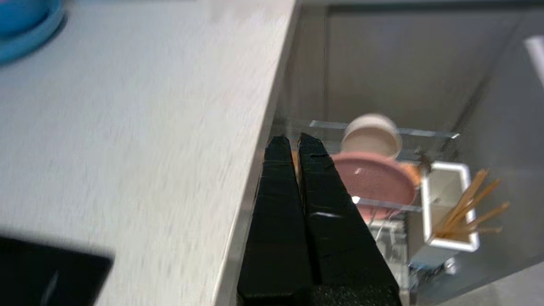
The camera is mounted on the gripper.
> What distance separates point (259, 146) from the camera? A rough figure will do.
12 inches
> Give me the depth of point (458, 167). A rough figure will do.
21 inches
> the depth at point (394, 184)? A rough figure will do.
23 inches
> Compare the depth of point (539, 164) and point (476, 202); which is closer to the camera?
Point (539, 164)
